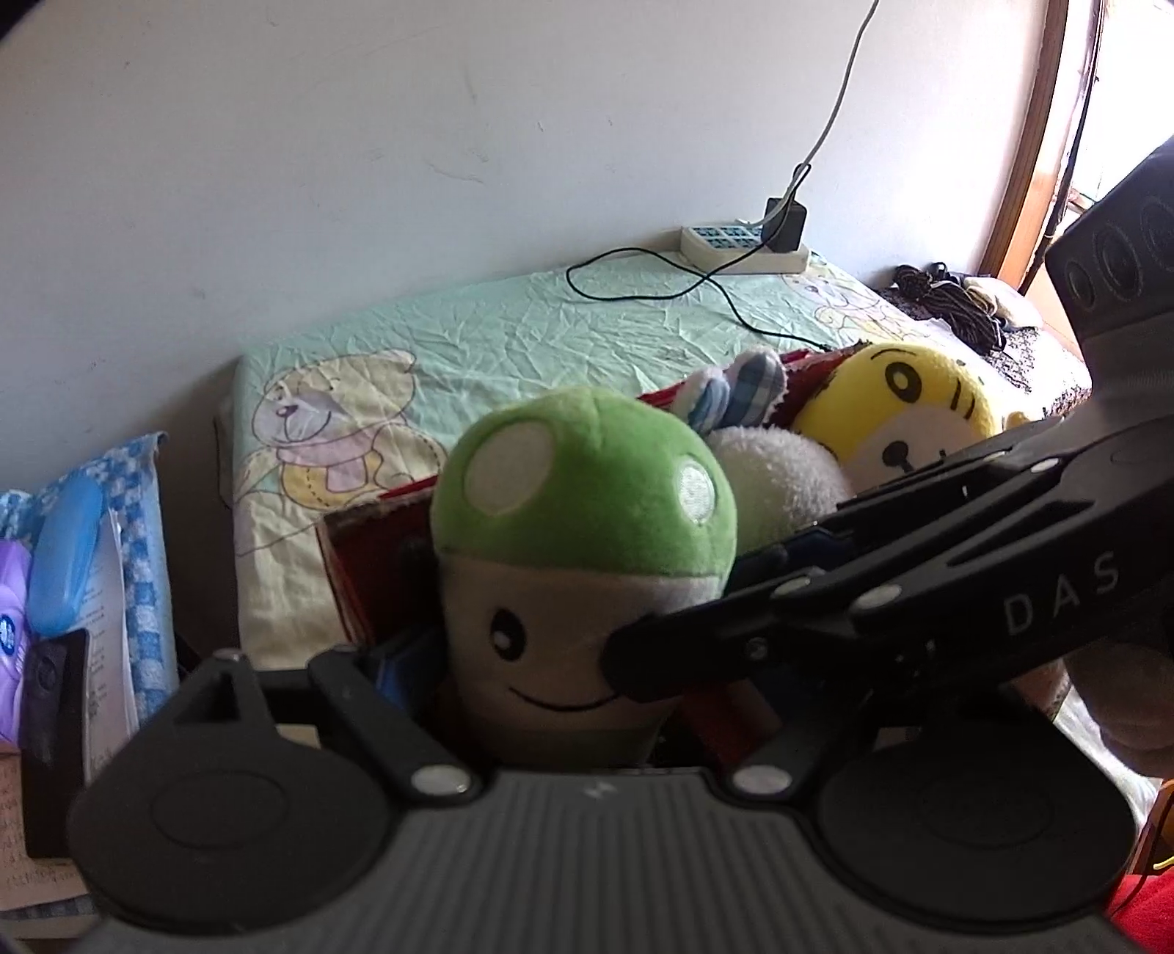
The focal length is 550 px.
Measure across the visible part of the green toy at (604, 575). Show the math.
True size ≈ 7.2 cm
Edges: (442, 597), (733, 559)
Apparent size = √((733 − 442)² + (597 − 559)²) = 293 px
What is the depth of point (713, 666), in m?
0.104
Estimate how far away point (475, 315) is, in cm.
50.6
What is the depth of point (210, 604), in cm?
61.1
